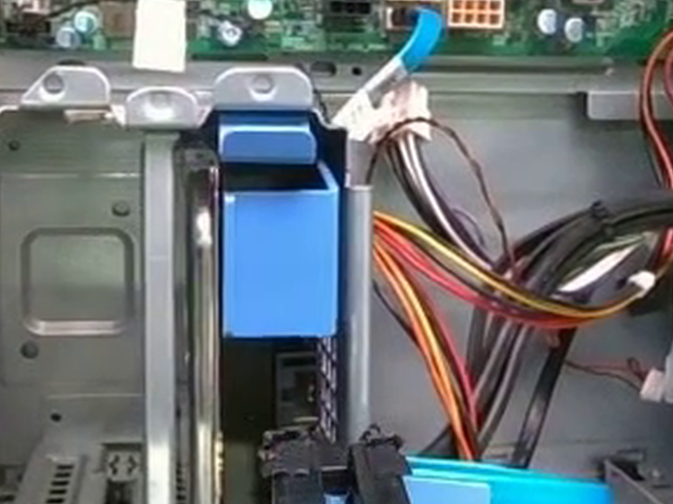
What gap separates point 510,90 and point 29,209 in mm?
169

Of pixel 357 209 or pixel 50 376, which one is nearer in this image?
pixel 357 209

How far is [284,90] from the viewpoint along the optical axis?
0.159 metres

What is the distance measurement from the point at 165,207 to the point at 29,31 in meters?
0.145

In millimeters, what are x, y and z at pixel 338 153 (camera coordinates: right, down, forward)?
(0, -19, 174)

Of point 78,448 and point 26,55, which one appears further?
point 78,448

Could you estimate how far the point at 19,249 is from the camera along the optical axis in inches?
12.02

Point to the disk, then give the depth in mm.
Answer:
(282,252), 165 mm

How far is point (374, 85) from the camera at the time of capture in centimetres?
25.3

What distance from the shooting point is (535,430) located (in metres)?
0.332

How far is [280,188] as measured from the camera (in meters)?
0.165

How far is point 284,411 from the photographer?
0.174 metres

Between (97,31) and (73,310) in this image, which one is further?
(73,310)

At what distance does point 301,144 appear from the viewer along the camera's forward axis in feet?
0.516

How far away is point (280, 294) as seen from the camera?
0.165 metres

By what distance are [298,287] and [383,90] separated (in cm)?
10.5

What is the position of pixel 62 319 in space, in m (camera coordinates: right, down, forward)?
(-0.093, 0.023, 0.312)

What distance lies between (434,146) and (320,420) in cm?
16.3
